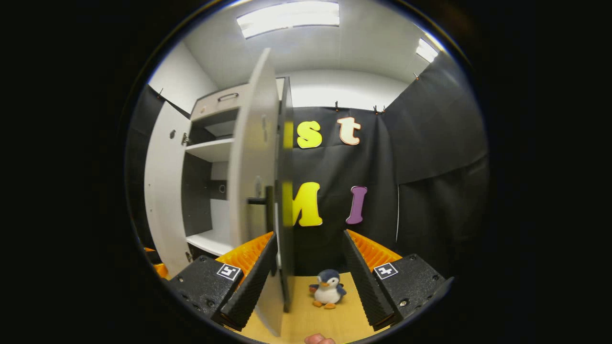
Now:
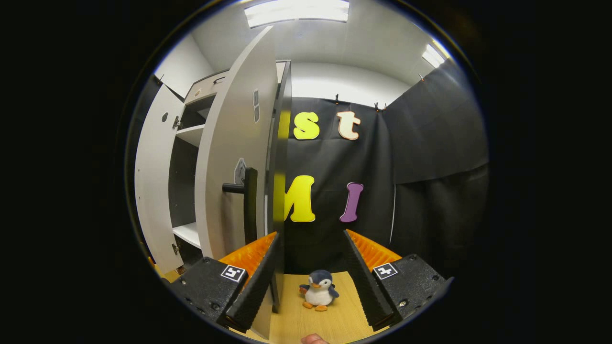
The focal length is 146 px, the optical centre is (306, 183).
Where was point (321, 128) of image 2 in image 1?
[323, 136]
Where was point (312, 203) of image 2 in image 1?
[319, 208]
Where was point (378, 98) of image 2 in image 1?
[377, 101]
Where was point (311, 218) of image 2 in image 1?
[319, 221]
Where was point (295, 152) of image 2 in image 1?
[300, 160]
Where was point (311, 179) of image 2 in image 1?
[317, 186]
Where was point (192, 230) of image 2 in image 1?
[208, 239]
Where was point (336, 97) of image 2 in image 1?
[336, 104]
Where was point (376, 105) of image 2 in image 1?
[375, 108]
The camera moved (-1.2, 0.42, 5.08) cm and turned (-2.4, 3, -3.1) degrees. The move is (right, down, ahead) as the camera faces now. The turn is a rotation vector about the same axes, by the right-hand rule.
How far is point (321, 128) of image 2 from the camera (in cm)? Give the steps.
In image 1: (323, 136)
Lens distortion: too large to triangulate
Estimated depth ≈ 103.4 cm
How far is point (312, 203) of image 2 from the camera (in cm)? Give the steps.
In image 1: (319, 208)
Lens distortion: small
Without the rotation = (319, 208) rotated by (2.4, -3, 3.1) degrees = (310, 202)
Parallax in x = 310 - 312 = -2 px, too small to triangulate
Estimated depth ≈ 96.2 cm
